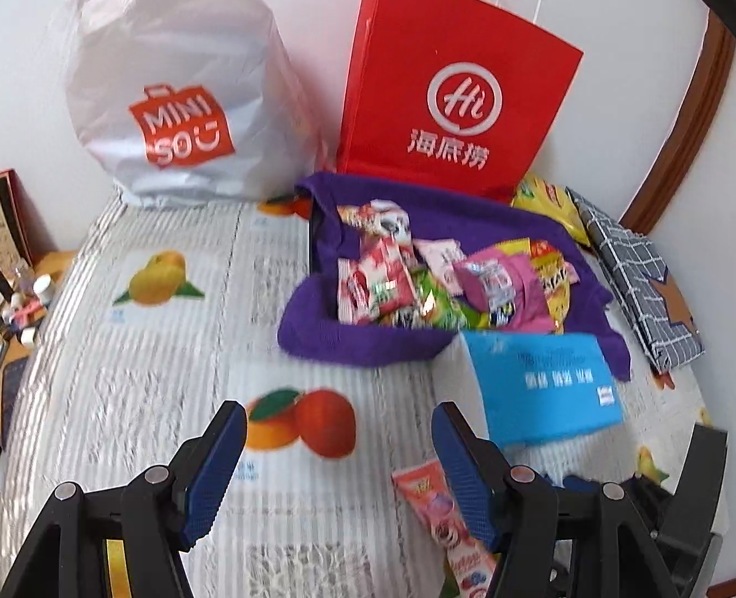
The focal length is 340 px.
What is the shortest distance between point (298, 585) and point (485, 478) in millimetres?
160

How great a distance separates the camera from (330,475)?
20.0cm

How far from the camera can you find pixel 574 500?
0.064 m

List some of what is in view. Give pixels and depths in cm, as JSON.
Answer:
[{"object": "red paper bag", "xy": [461, 98], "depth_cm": 30.3}, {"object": "fruit-print tablecloth", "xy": [136, 356], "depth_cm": 21.4}, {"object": "white plastic bag", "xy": [180, 92], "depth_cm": 21.6}]

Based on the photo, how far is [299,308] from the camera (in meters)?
0.238

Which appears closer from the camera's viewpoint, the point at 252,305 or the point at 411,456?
the point at 411,456

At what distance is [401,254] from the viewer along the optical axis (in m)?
0.277

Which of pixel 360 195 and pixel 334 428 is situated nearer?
pixel 334 428

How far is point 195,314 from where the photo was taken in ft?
0.822

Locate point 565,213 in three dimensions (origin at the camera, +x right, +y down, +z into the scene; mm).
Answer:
(316, -139, 462)

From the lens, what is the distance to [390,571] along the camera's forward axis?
6.41 inches

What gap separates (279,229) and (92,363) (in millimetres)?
221

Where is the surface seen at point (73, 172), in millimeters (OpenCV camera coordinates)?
(-471, -221, 368)

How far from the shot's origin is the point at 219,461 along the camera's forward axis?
0.258ft

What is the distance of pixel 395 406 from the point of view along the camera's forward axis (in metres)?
0.242

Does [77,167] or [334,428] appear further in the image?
[77,167]

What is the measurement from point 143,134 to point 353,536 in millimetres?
383

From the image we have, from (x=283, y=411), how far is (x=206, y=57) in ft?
0.917
